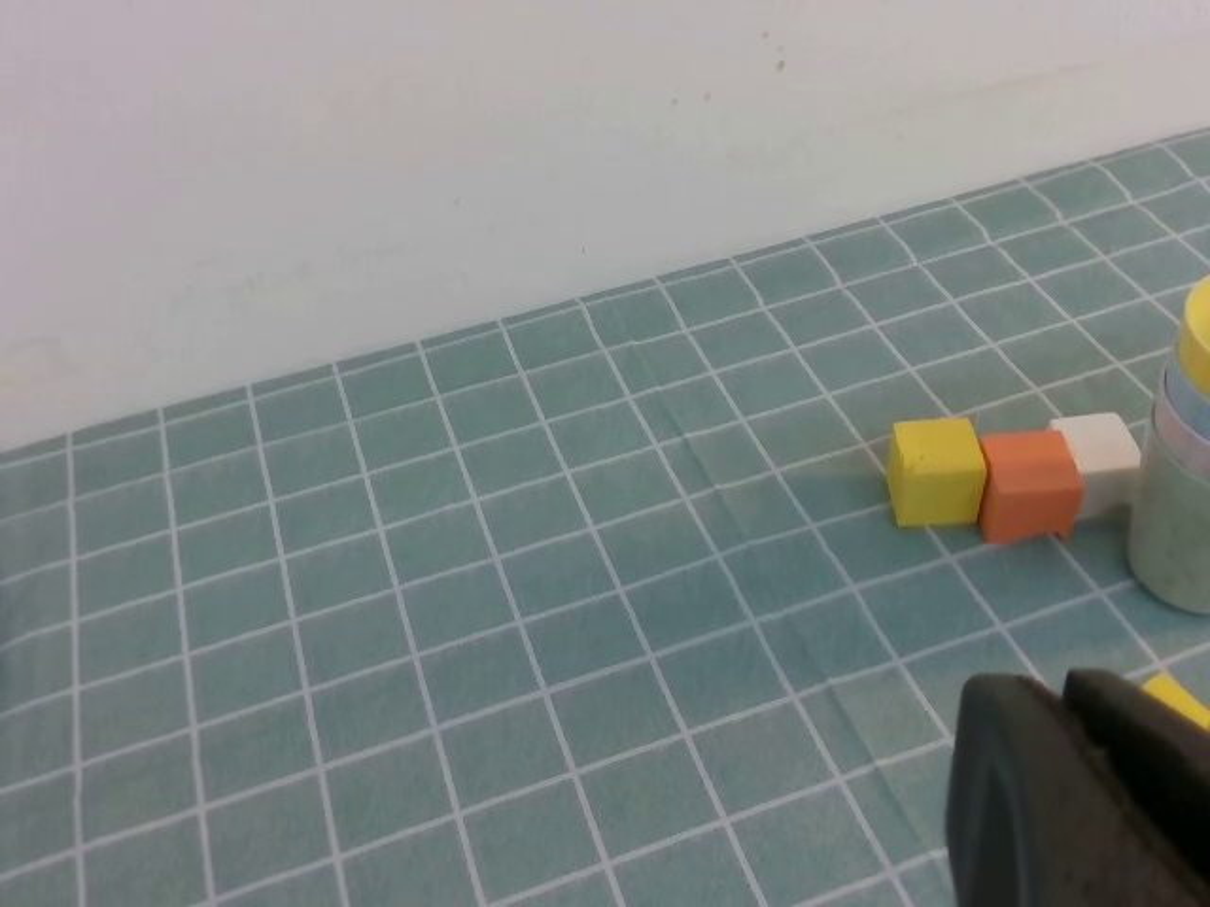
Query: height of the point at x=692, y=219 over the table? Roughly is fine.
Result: approx. 31 mm
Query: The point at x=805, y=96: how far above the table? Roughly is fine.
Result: approx. 90 mm
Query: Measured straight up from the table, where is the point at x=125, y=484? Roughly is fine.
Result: approx. 0 mm
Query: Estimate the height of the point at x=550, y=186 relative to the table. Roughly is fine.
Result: approx. 75 mm
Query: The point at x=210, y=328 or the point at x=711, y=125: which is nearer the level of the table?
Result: the point at x=210, y=328
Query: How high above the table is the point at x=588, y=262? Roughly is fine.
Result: approx. 21 mm
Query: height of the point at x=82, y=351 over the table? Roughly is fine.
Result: approx. 46 mm
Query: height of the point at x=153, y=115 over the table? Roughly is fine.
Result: approx. 160 mm
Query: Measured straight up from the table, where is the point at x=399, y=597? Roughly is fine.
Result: approx. 0 mm
